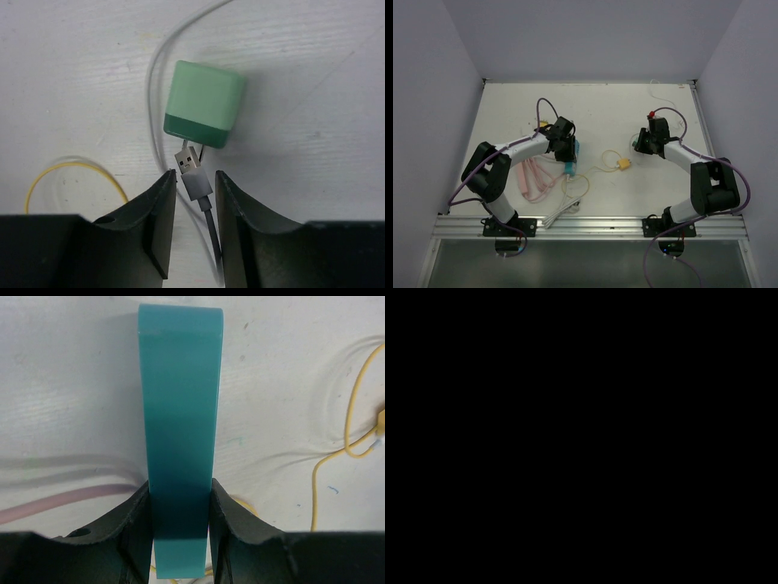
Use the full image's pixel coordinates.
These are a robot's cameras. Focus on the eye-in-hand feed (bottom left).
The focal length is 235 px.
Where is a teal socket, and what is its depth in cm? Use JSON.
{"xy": [180, 397], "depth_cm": 9.4}
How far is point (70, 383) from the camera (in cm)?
13.0
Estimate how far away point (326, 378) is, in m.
0.185
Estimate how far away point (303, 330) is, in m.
0.159
